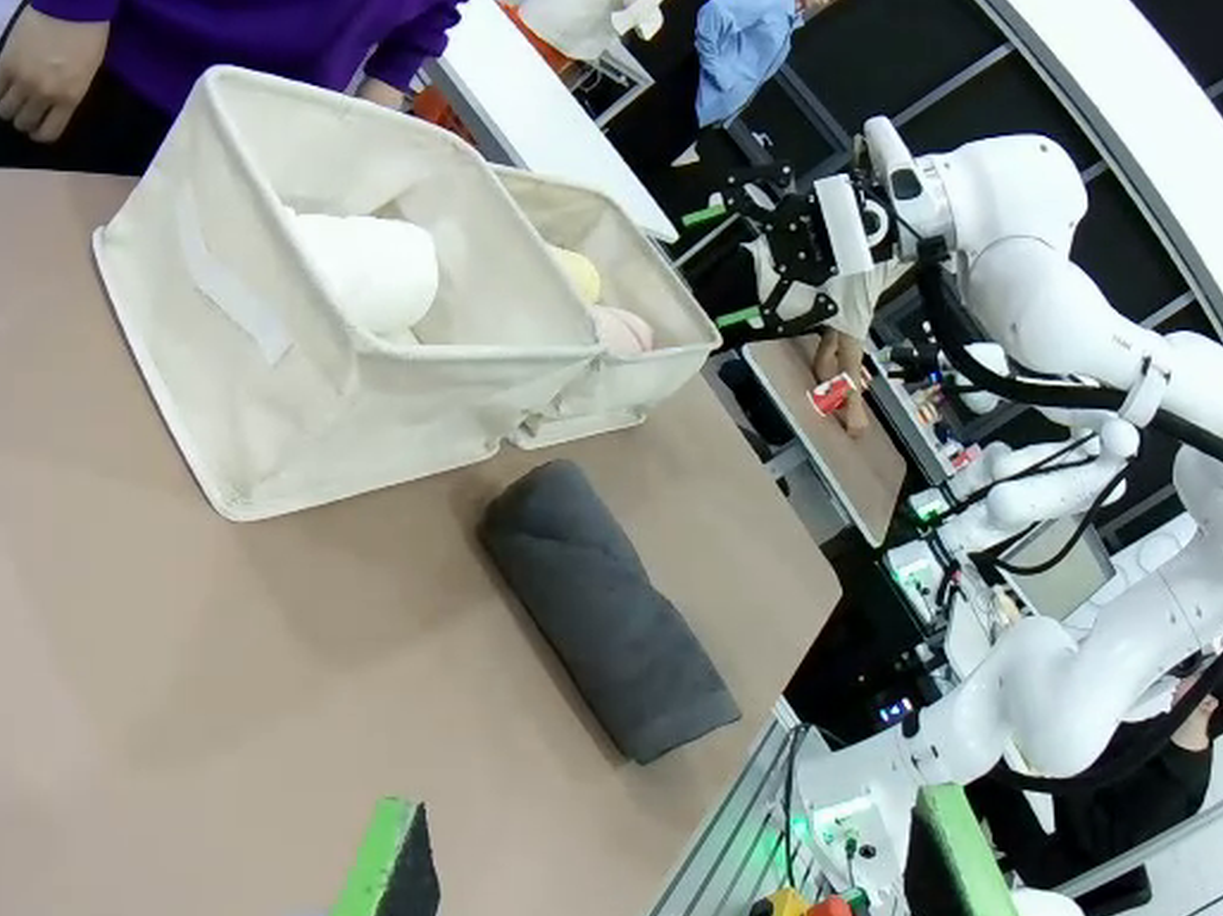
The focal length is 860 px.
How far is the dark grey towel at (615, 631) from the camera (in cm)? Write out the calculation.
True span ≈ 20.4 cm
Endpoints: (518, 483), (688, 742)
Span in the image = √((688 − 518)² + (742 − 483)²) = 310 px
Distance from the camera = focal length × true span ÷ span in the image = 860 × 20.4 ÷ 310 = 56.6 cm
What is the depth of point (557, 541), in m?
0.559
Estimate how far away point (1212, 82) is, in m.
3.167
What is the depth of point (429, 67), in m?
1.203
